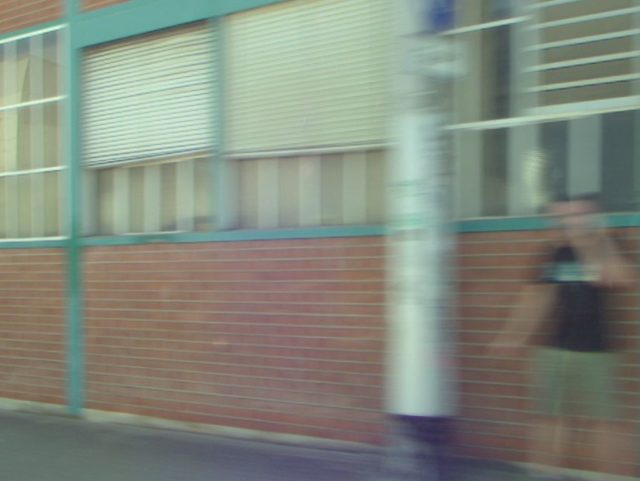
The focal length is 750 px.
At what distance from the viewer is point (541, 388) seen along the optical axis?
4.45m

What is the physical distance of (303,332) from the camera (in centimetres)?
577

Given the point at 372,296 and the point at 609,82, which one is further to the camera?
the point at 372,296

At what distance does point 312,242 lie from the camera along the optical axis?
575cm

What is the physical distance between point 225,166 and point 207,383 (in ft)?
5.71

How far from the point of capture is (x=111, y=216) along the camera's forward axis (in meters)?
7.18

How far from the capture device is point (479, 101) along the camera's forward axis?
17.9ft

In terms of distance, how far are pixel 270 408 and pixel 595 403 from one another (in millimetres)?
2523

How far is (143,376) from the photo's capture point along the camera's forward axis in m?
6.53

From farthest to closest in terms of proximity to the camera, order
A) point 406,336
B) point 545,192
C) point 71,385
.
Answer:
point 71,385, point 545,192, point 406,336

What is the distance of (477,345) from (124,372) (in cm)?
325

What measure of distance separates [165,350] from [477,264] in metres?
2.82

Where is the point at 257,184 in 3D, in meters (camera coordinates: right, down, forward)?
(-0.53, -0.45, 6.34)

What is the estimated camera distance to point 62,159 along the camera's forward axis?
24.8ft

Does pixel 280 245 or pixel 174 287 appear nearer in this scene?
pixel 280 245

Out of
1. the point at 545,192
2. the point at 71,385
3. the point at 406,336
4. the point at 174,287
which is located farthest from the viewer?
the point at 71,385

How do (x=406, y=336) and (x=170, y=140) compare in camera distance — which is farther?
(x=170, y=140)

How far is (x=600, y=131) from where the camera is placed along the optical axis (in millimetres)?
5263

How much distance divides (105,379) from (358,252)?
2.80 meters

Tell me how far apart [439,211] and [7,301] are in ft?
15.8

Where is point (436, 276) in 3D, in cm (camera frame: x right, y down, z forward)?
(71, 22, 471)

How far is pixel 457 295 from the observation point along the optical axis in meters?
5.16

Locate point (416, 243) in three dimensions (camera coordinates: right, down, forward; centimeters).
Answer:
(58, 2, 471)
